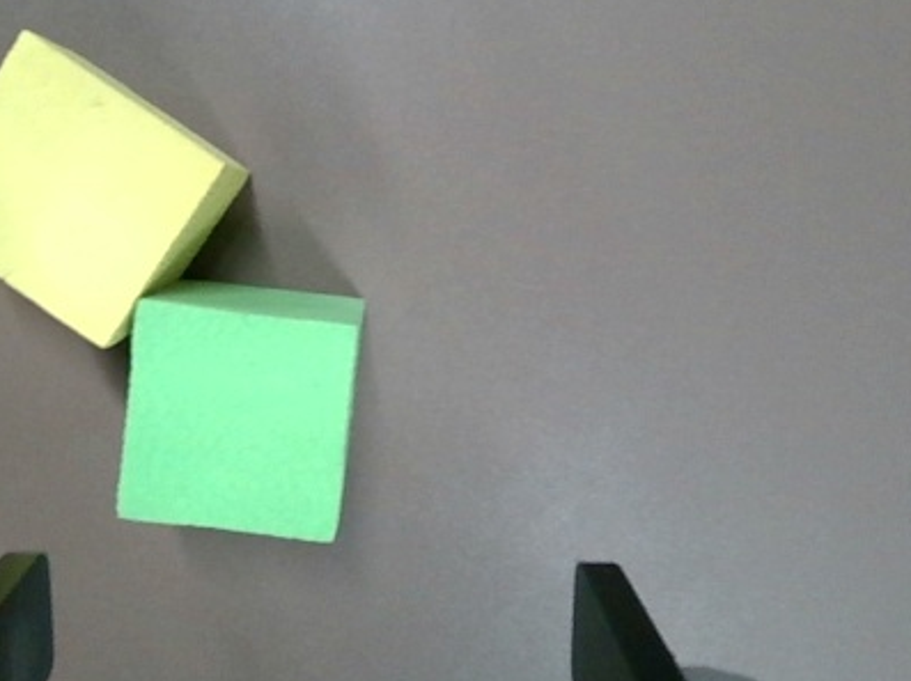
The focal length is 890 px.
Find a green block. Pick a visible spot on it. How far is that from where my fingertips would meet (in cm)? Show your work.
Where the fingertips would meet: pixel (313, 607), depth: about 16.4 cm
Green block: pixel (242, 370), depth: about 23.7 cm
Ahead = object depth - fingertip depth = 23.7 - 16.4 = 7.3 cm
Right of the fingertips: about -2.4 cm
Down from the fingertips: about -3.6 cm
Straight-line distance = sqrt(ahead^2 + right^2 + down^2) = sqrt(7.3^2 + (-2.4)^2 + (-3.6)^2) = 8.5 cm
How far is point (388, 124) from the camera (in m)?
0.291
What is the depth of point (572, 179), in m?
0.294
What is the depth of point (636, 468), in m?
0.301
